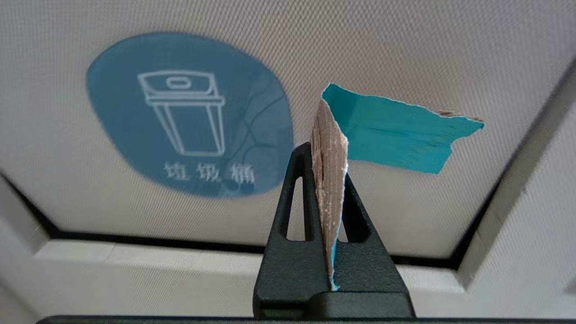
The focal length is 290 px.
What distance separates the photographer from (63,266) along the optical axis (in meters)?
0.217

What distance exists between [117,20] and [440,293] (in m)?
0.241

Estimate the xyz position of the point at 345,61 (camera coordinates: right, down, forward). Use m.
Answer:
(0.025, -0.044, 0.126)

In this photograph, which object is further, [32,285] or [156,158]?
[32,285]

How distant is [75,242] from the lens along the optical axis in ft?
0.706

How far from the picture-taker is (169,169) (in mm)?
176

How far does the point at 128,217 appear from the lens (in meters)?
0.194

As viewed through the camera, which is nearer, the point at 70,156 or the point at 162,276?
the point at 70,156

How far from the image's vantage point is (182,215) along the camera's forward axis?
191mm

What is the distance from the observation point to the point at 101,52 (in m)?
0.129

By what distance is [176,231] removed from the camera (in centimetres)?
20.1

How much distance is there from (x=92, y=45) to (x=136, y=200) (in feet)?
0.305

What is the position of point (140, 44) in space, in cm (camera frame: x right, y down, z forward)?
(-6.2, -5.1, 12.6)

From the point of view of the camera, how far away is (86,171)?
0.570 ft

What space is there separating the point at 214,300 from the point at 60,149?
0.141m

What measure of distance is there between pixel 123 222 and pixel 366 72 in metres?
0.177

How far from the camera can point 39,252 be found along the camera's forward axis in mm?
217

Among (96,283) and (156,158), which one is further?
(96,283)

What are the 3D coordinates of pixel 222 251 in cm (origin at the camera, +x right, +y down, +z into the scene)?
(-4.7, 6.2, 21.6)

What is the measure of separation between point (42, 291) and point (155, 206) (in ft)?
0.434

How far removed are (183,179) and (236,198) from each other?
0.111ft
